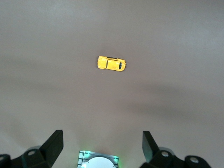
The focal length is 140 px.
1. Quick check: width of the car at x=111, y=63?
46 mm
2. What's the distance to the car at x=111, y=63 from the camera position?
493 mm
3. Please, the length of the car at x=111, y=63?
107 mm
